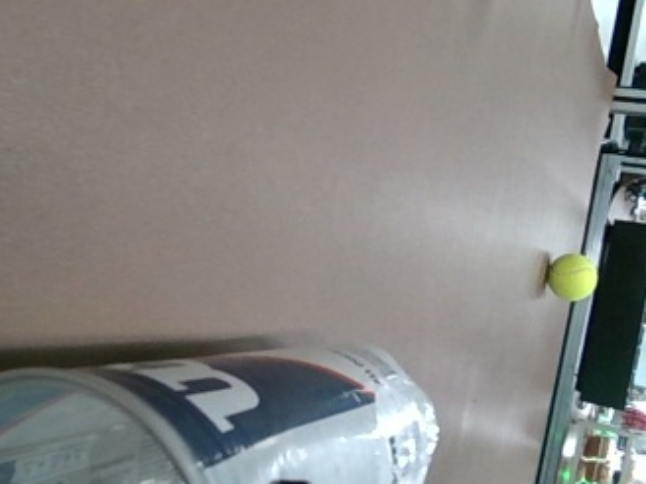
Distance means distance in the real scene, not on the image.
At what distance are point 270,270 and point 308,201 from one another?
0.127 feet

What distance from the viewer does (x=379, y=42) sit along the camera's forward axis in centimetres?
37.5

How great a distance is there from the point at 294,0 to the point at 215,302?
0.12m

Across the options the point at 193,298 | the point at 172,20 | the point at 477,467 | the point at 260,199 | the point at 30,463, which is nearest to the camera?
the point at 30,463

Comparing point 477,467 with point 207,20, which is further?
point 477,467

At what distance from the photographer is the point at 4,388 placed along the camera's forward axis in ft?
0.52

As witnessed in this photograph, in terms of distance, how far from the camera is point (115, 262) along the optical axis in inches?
8.57

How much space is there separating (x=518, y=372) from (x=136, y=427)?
2.834 ft

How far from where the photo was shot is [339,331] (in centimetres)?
39.0

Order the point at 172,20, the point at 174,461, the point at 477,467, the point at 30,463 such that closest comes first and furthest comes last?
the point at 174,461 < the point at 30,463 < the point at 172,20 < the point at 477,467

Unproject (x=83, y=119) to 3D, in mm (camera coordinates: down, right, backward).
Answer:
(-32, -62, -197)

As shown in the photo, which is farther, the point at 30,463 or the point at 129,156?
the point at 129,156

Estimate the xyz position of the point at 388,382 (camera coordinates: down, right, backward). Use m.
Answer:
(0.046, 0.021, -0.251)

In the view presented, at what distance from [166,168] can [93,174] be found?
33 millimetres

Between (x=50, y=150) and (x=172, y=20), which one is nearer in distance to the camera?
(x=50, y=150)

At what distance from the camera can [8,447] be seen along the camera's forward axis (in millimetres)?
173

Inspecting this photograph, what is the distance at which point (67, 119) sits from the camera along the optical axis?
192 millimetres

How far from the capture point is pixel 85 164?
0.658 ft

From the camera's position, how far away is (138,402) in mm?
148

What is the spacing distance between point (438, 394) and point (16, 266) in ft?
1.56

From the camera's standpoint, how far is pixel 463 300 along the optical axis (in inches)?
25.30

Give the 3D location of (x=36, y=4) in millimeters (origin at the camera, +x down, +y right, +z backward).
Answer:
(-55, -67, -177)

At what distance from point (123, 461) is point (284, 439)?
0.198 ft
